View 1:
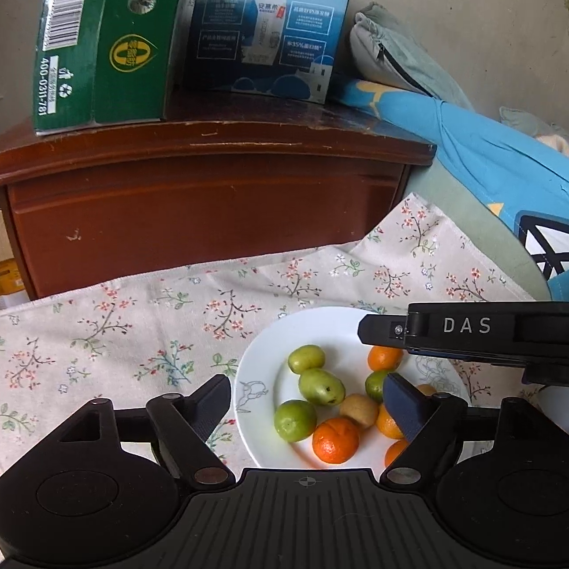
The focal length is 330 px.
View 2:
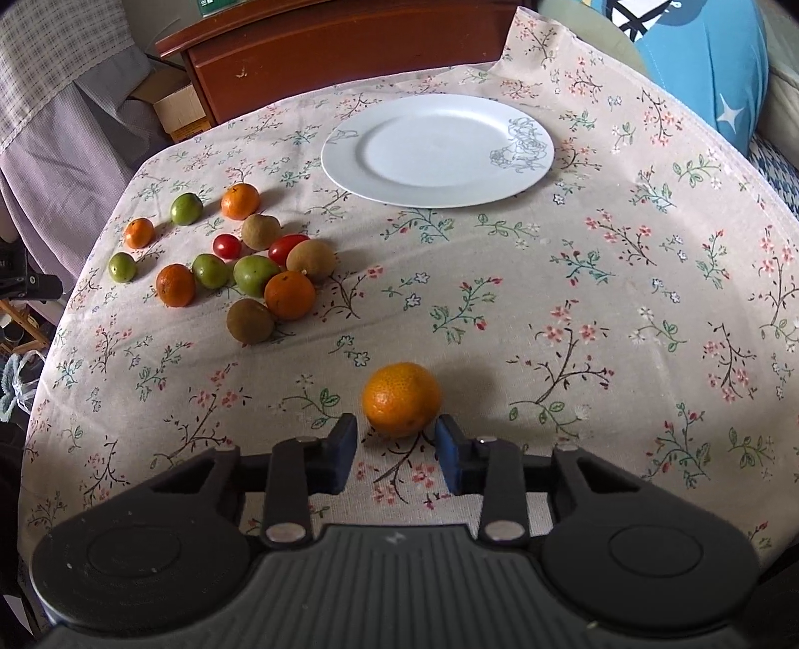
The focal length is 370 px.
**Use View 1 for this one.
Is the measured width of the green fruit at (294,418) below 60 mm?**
Yep

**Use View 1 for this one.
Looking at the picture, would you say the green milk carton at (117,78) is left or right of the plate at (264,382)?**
Left

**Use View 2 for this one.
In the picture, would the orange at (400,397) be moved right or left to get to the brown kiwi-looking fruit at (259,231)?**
Left

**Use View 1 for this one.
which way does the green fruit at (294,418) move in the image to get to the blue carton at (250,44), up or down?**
Up

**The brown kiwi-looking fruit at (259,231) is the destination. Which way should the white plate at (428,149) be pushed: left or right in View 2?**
Left

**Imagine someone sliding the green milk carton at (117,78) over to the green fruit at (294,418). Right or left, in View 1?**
Right

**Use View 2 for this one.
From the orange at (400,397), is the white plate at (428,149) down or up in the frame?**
Up

